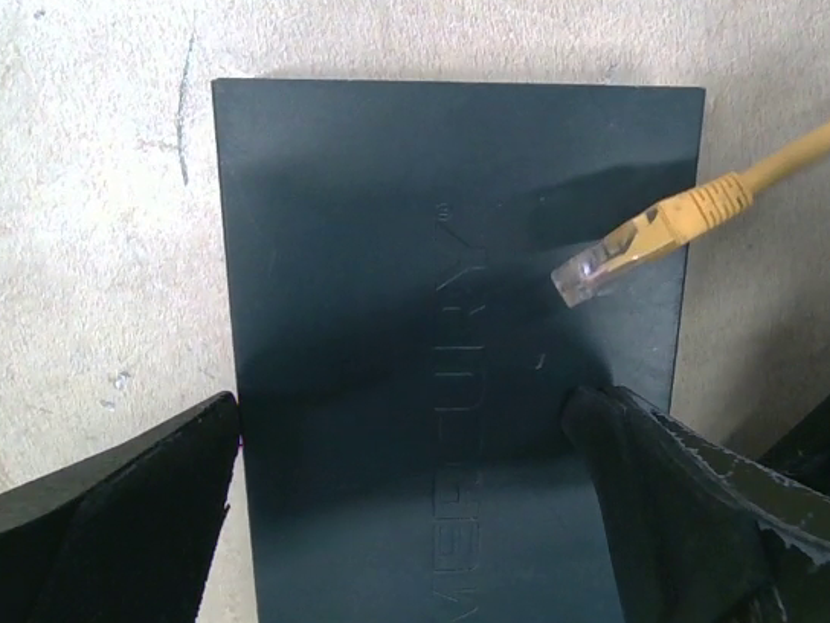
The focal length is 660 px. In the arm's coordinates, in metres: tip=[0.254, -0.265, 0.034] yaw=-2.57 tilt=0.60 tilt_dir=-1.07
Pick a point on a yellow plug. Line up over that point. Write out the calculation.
Yellow plug: at (635, 242)
Spot straight below the gripper: (425, 398)
Offset right in the picture ≈ 0.042 m
Offset up in the picture ≈ 0.037 m
Picture right, in the arm's axes = (cos(yaw), sin(yaw)) = (cos(-2.57), sin(-2.57)) = (-0.841, -0.541)
Picture up, in the arm's axes = (-sin(yaw), cos(yaw)) = (0.541, -0.841)
Move = offset right · picture right + offset up · picture up = 0.042 · (-0.841, -0.541) + 0.037 · (0.541, -0.841) = (-0.015, -0.054) m
Goal = tip + move = (0.254, -0.265) + (-0.015, -0.054) = (0.239, -0.319) m
Length of the move = √((-0.015)² + (-0.054)²) = 0.056 m
Already lined up (within 0.02 m)? 0.056 ≥ 0.02, so no
